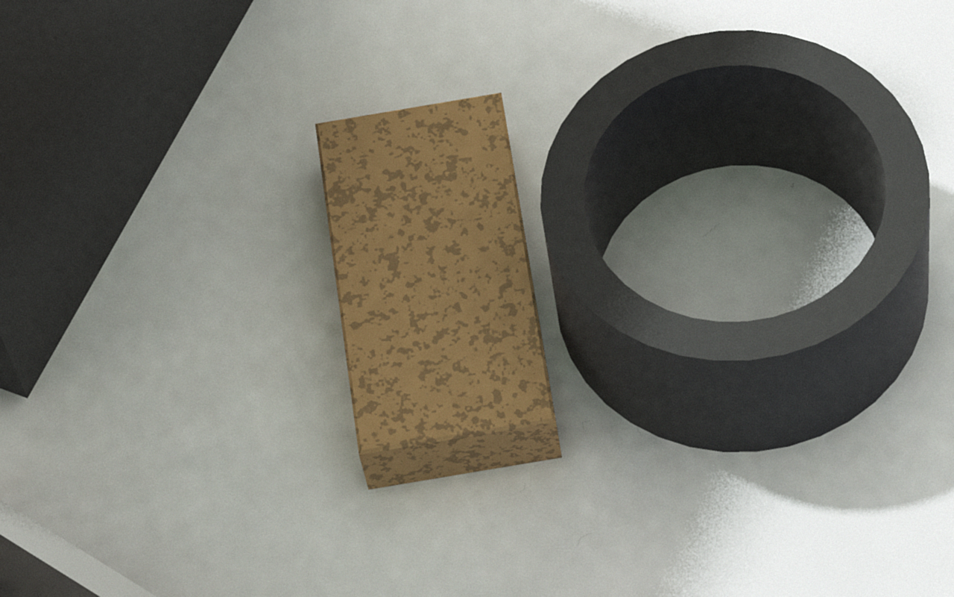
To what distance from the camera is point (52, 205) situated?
92.3 centimetres

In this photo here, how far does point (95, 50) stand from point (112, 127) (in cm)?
3.1

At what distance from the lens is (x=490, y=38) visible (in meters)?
0.990

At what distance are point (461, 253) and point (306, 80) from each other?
3.42 inches

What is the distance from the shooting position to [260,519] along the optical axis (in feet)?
3.025

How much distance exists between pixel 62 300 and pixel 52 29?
8.9 centimetres

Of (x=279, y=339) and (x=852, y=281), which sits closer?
(x=852, y=281)

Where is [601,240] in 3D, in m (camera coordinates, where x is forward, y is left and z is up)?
(0.945, -0.033, 0.015)

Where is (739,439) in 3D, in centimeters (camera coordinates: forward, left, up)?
(91.2, -6.7, -3.6)

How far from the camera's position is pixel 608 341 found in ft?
2.935

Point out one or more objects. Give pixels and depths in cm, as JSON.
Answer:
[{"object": "box", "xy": [435, 292], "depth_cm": 92.7}]

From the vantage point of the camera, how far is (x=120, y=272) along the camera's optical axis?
0.964m

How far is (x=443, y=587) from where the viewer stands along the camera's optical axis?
90.7cm

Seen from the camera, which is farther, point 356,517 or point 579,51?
point 579,51

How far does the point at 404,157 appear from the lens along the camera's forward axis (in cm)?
94.8

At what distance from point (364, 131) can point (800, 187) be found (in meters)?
0.117

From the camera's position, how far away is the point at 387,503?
3.020 feet
